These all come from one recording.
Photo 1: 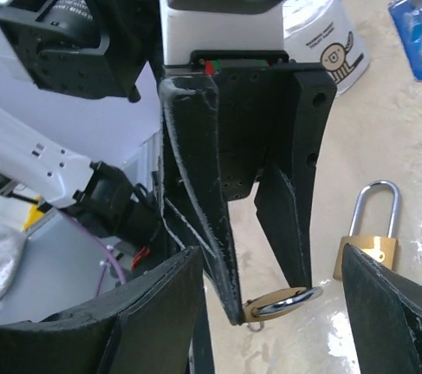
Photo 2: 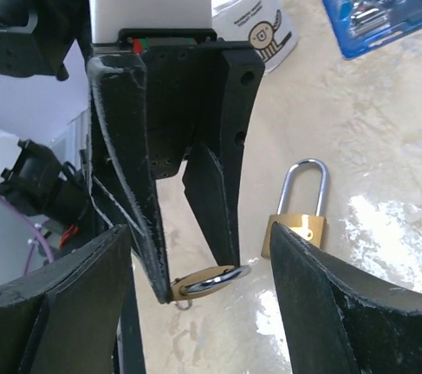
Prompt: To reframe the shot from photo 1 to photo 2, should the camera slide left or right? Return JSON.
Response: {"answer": "right"}

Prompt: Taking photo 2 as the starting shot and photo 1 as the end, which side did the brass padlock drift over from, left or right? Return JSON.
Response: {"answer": "left"}

